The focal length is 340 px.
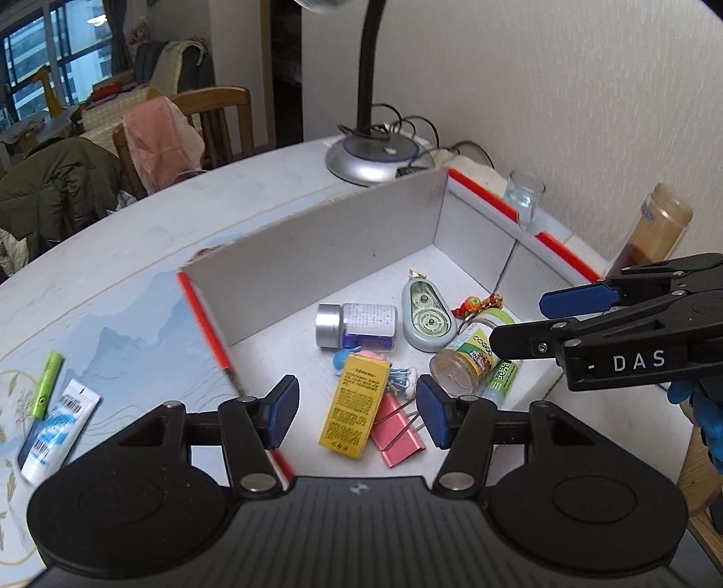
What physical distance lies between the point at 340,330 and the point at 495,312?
13.6cm

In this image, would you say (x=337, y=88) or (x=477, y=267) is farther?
(x=337, y=88)

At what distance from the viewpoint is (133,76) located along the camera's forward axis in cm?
253.8

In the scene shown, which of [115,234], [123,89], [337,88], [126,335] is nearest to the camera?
[126,335]

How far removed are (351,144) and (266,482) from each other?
1.755 feet

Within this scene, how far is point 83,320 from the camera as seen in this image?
0.997 feet

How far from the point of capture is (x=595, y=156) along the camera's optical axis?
0.41 m

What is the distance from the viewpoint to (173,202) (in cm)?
44.9

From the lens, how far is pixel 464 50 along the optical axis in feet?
1.60

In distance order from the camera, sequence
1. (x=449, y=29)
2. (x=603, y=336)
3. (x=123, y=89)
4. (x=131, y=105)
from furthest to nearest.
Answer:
(x=123, y=89)
(x=131, y=105)
(x=449, y=29)
(x=603, y=336)

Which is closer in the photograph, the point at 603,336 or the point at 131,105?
the point at 603,336

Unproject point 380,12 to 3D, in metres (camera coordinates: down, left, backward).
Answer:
(-0.408, -0.031, -0.347)

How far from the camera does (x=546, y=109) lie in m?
0.44

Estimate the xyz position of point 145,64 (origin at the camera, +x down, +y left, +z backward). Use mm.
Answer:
(-2113, 1895, -1999)

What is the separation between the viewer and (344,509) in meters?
0.05

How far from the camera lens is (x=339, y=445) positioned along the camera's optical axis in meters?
0.22

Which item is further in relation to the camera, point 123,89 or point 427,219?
point 123,89

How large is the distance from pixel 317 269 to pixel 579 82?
0.50 meters

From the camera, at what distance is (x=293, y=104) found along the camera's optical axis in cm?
269.9

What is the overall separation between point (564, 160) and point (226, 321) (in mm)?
560

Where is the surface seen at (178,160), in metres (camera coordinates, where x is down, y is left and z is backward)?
(-0.441, 0.561, -0.882)

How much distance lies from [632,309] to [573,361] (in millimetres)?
34

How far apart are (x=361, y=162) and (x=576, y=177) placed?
365 millimetres
